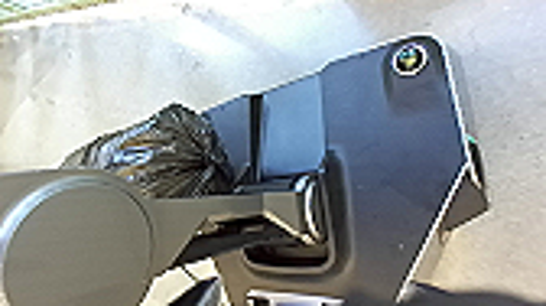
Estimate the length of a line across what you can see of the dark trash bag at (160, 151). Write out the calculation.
True span ~ 27.2 cm
Edge pixels: (76, 151), (222, 151)
Apparent span = 222 - 76 = 146 px
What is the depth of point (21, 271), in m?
0.182
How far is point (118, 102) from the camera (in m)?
1.563
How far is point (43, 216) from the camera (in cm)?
19.9
